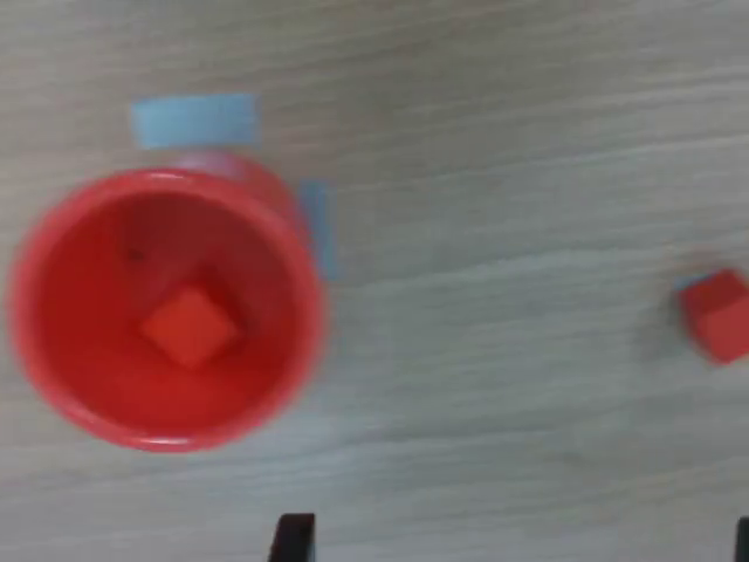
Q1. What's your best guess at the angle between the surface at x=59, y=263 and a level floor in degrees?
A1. ~83 deg

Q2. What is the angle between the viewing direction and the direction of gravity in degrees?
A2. ~22 deg

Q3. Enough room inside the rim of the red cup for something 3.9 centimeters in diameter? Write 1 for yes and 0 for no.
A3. 1

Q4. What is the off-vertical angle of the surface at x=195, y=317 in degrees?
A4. ~89 deg

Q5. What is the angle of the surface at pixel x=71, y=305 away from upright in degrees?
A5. ~4 deg

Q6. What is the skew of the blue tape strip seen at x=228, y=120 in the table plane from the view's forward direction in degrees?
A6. ~87 deg

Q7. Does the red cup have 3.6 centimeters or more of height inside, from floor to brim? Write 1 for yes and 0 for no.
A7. 1

